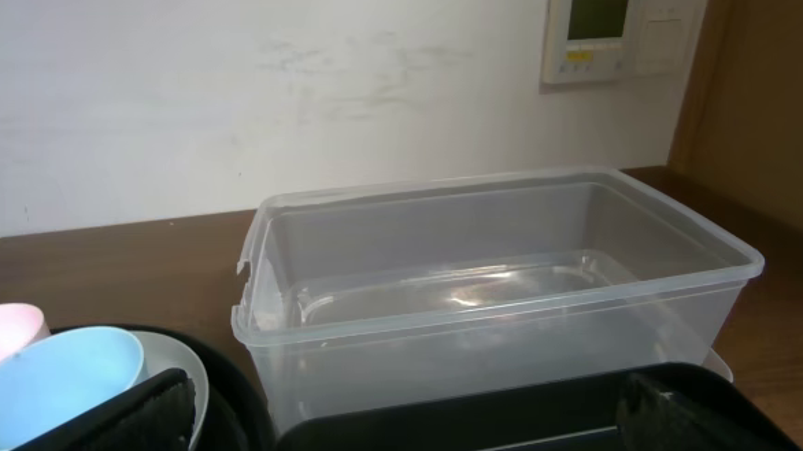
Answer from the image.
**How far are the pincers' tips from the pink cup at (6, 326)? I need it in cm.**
29.2 cm

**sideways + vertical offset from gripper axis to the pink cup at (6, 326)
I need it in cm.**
left 23.8 cm / down 9.1 cm

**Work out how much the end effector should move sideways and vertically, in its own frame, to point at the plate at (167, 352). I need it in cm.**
left 17.6 cm / down 14.8 cm

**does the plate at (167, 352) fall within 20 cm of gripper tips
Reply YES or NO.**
NO

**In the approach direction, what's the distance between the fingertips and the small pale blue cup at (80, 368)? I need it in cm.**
11.7 cm

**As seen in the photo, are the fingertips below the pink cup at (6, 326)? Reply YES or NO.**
YES

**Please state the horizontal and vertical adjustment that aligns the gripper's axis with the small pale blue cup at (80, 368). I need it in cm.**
left 17.9 cm / down 9.9 cm

